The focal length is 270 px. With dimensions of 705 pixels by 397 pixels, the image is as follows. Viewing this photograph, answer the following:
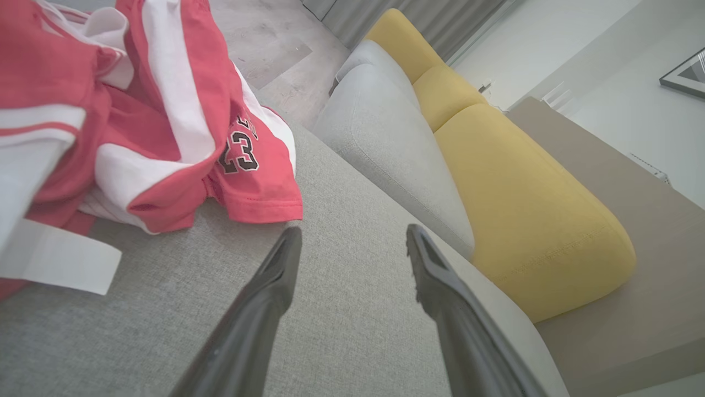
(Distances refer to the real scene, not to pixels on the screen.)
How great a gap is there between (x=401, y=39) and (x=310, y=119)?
5.728 ft

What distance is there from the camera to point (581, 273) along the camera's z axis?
2.371 ft

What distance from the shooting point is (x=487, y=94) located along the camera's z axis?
2.09 m

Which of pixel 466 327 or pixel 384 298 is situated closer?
pixel 466 327

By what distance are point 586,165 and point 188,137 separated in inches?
57.65

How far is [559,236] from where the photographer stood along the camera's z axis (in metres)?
0.72

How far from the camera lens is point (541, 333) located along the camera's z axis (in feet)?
2.86

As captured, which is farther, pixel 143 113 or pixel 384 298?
pixel 384 298

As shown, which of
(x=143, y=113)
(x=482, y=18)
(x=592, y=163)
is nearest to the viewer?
(x=143, y=113)

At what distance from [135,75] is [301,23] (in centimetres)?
278.3

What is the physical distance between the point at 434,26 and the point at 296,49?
2149mm

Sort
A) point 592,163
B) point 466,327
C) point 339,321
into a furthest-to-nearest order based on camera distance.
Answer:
point 592,163 > point 339,321 > point 466,327

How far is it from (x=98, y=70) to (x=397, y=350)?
0.30 meters

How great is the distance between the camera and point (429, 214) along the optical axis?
728 mm

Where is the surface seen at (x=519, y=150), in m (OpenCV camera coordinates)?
(0.659, -0.237, 1.044)

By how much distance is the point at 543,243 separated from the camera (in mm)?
740

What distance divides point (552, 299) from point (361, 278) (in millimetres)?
813

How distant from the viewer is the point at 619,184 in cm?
96.0

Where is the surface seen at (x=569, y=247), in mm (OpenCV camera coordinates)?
(582, 99, 702)

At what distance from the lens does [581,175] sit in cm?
110.6

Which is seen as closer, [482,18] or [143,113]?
[143,113]

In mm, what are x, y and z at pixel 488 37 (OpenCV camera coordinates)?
(1423, -1805, 2744)

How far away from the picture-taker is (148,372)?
5.18 inches
